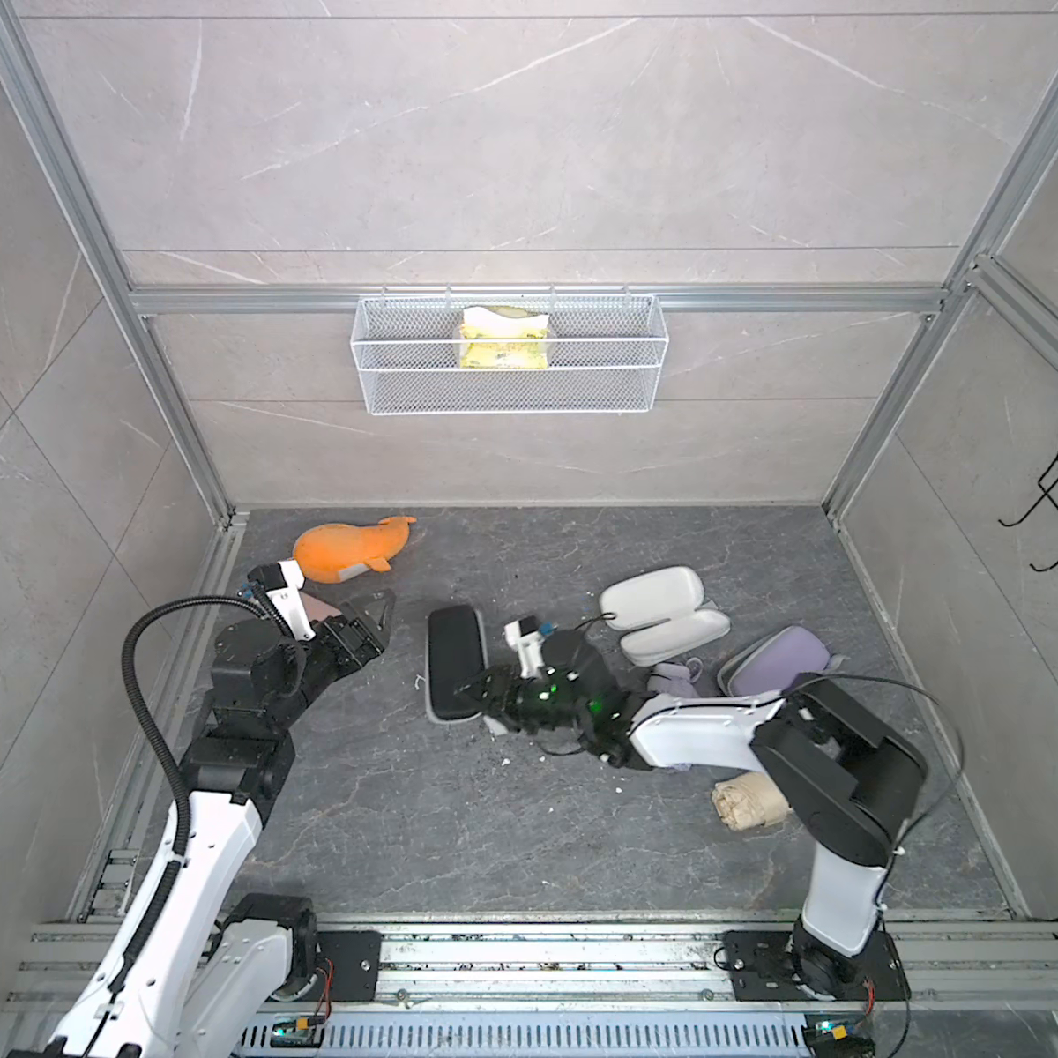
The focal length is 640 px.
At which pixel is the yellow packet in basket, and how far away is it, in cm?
(492, 336), 88.8 cm
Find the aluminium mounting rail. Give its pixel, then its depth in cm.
(944, 967), 76.7 cm
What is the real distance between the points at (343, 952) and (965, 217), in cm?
123.4
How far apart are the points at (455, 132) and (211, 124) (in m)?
0.296
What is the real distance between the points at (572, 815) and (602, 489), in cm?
62.3
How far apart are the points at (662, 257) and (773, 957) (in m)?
0.909
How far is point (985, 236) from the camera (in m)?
0.857
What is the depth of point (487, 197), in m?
0.838
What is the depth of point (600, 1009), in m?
0.728
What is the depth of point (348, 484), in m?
1.224
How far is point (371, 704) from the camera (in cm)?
98.0
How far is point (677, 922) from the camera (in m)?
0.800
